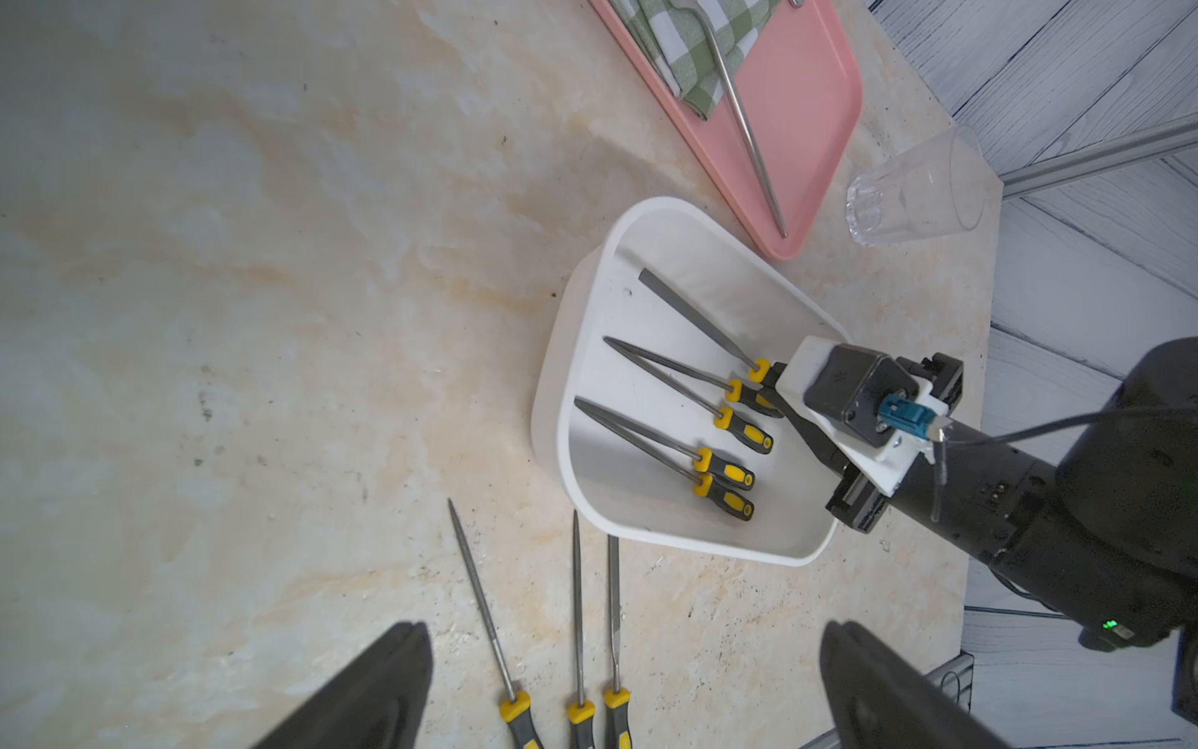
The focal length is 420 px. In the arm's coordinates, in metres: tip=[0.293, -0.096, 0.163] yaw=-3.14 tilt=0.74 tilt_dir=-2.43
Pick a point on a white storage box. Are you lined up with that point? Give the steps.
White storage box: at (646, 323)
Where the gripper would land, going straight down: (445, 492)
Gap right in the image ≈ 0.128 m
Gap up in the image ≈ 0.091 m
Image right, in the arm's axes = (cos(yaw), sin(yaw)) = (cos(-3.14), sin(-3.14)) = (-1.000, -0.002)
Image up, in the arm's axes = (-sin(yaw), cos(yaw)) = (0.002, -1.000)
Move = gap right · image right + gap up · image up = 0.128 · (-1.000, -0.002) + 0.091 · (0.002, -1.000) = (-0.128, -0.091) m
Target = tip + move = (0.293, -0.096) + (-0.128, -0.091) = (0.165, -0.187) m
Length of the move = √((-0.128)² + (-0.091)²) = 0.157 m
Lined up (within 0.02 m)? 0.157 ≥ 0.02, so no
